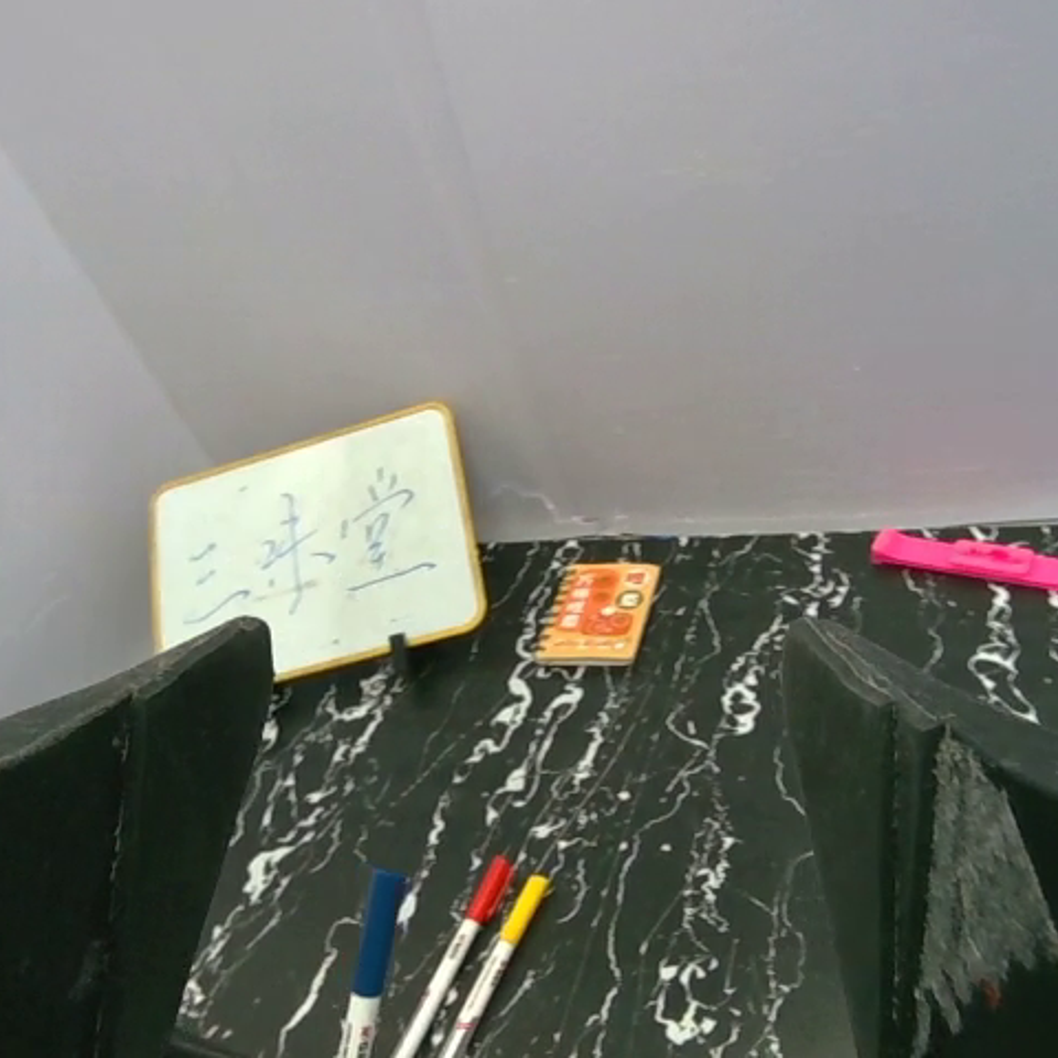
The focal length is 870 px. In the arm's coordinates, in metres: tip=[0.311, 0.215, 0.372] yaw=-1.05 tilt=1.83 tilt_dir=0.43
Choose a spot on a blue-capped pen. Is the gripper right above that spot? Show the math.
Blue-capped pen: pixel (382, 946)
Spot straight below the gripper: below the image
Offset right in the image ≈ -0.113 m
Offset up in the image ≈ 0.051 m
Image right, in the arm's axes = (cos(yaw), sin(yaw)) = (cos(-1.05), sin(-1.05)) = (0.498, -0.867)
Image up, in the arm's axes = (-sin(yaw), cos(yaw)) = (0.867, 0.498)
Move = offset right · image right + offset up · image up = -0.113 · (0.498, -0.867) + 0.051 · (0.867, 0.498) = (-0.012, 0.123) m
New position = tip + move = (0.311, 0.215) + (-0.012, 0.123) = (0.299, 0.338) m
Length of the move = √((-0.012)² + 0.123²) = 0.124 m
Lined up (within 0.02 m)? 0.124 ≥ 0.02, so no
